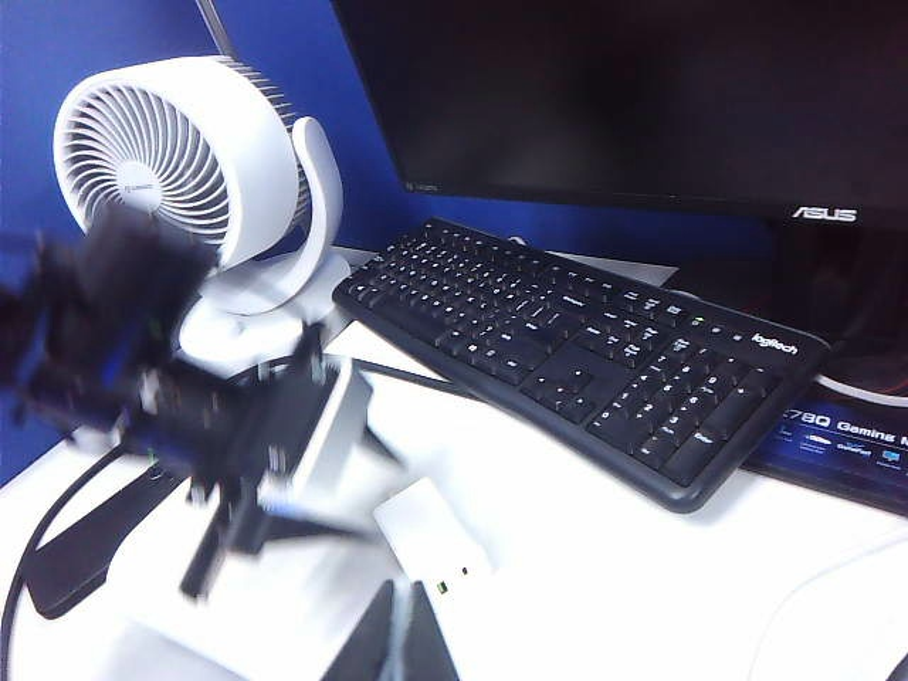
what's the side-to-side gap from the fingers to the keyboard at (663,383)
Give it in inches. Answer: 5.4 to the right
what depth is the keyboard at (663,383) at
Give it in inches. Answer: 17.0
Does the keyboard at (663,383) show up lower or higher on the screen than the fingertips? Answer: higher
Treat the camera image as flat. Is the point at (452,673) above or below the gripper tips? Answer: below
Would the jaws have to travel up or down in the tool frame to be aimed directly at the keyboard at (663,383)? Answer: down
